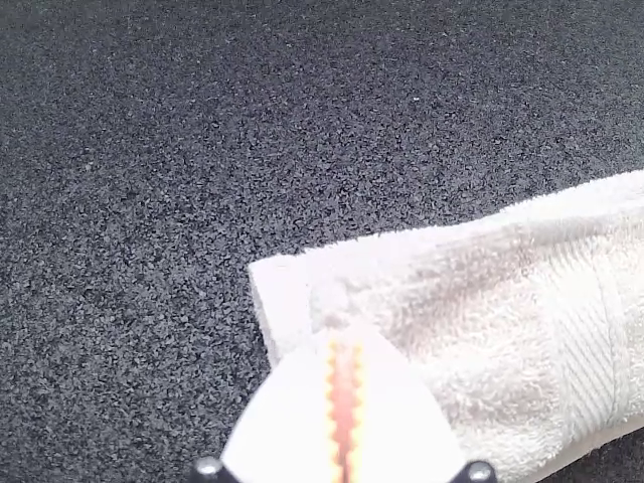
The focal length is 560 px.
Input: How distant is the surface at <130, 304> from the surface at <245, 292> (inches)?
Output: Estimated: 1.6 in.
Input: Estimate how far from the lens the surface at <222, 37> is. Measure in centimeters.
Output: Roughly 25.3 cm from the viewpoint.
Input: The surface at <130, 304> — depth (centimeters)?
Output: Roughly 17.9 cm from the viewpoint.
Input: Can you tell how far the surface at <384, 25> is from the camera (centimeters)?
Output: 26.6 cm, roughly.
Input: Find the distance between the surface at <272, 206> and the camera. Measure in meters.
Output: The surface at <272, 206> sits about 0.204 m away.
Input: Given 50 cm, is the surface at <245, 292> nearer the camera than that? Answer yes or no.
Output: Yes.
